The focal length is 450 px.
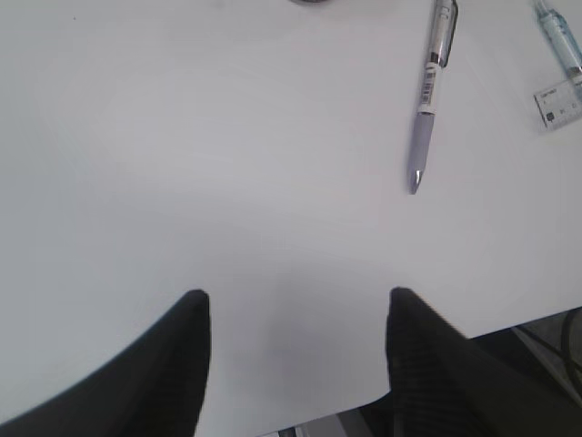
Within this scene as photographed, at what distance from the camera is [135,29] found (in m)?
0.27

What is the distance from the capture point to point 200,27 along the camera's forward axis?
274 mm

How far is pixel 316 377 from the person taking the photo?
28.8 centimetres

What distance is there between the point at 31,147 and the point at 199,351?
212 millimetres

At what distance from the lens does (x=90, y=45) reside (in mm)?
265

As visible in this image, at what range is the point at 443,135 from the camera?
298mm

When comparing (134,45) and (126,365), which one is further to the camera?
(134,45)

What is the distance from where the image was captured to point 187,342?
3.83 inches

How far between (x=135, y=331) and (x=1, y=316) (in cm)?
7.6

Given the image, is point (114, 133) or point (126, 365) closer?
point (126, 365)

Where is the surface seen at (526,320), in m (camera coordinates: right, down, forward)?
(0.161, 0.079, 0.309)

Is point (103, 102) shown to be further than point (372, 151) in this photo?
No

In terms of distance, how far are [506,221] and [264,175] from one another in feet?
0.55

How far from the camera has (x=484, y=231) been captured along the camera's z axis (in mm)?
303

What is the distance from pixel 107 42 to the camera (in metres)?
0.27

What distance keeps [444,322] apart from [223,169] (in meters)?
0.20

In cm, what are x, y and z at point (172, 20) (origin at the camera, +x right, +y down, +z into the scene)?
(-7.2, -11.0, 27.1)

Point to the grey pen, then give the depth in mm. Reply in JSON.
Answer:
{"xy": [429, 96], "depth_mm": 291}
